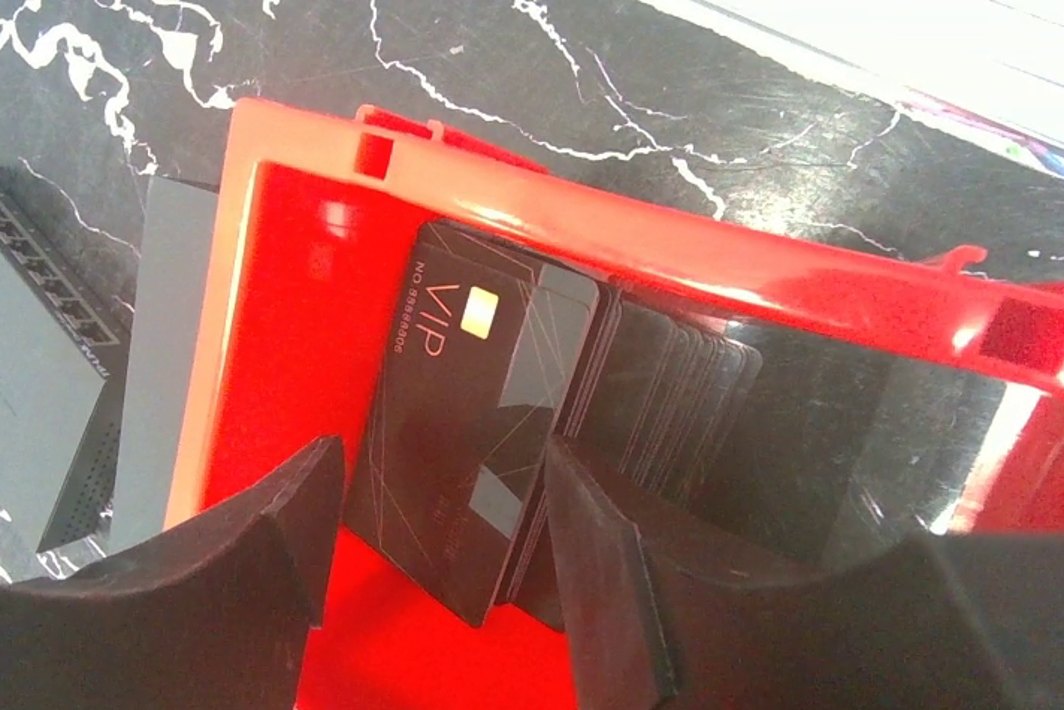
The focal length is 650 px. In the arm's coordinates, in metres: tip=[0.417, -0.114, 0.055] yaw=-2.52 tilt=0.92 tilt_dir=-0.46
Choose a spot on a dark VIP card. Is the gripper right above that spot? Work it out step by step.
Dark VIP card: pixel (487, 337)
Going straight down, the gripper lands at: (468, 438)
Offset right in the image ≈ 0.006 m
Offset up in the image ≈ 0.026 m
Image right, in the arm's axes = (cos(yaw), sin(yaw)) = (cos(-2.52), sin(-2.52)) = (-0.813, -0.582)
Image up, in the arm's axes = (-sin(yaw), cos(yaw)) = (0.582, -0.813)
Move = offset right * image right + offset up * image up = 0.006 * (-0.813, -0.582) + 0.026 * (0.582, -0.813) = (0.010, -0.025) m
Goal = tip + move = (0.417, -0.114) + (0.010, -0.025) = (0.427, -0.139) m
Distance to move = sqrt(0.010^2 + (-0.025)^2) = 0.027 m
Lined up (within 0.02 m)? 0.027 >= 0.02, so no
